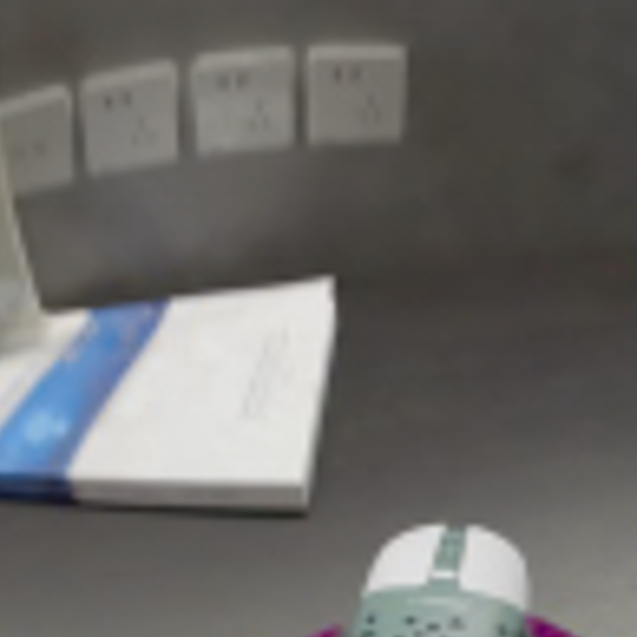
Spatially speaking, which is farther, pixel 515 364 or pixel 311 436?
pixel 515 364

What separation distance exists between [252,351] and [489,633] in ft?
0.994

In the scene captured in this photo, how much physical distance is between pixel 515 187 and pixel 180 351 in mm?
362

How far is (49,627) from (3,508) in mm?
109

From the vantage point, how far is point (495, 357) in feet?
1.440

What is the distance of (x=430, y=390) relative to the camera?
400 millimetres

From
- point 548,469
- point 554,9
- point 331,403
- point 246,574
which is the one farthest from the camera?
point 554,9

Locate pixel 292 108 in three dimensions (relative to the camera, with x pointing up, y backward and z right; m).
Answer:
(0.190, -0.495, -0.029)

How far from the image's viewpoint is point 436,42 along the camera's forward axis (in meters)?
0.485

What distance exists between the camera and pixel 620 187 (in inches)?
22.09

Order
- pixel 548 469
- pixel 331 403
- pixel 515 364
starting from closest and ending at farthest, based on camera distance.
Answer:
pixel 548 469 < pixel 331 403 < pixel 515 364

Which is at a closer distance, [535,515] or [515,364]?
[535,515]

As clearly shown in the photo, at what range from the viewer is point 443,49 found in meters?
0.488

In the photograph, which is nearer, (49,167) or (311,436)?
(311,436)

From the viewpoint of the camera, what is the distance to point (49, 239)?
50.9 centimetres

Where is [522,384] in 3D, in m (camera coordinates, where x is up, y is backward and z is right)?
(-0.046, -0.402, 0.149)

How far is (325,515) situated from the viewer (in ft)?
0.965

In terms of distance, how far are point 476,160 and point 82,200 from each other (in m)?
0.375

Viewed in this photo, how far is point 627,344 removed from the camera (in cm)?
45.0

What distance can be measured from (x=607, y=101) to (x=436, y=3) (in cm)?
20.9

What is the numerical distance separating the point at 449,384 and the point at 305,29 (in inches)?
13.14

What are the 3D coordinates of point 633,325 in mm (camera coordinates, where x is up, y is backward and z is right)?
(2, -486, 294)

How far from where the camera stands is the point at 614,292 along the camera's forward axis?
1.824ft
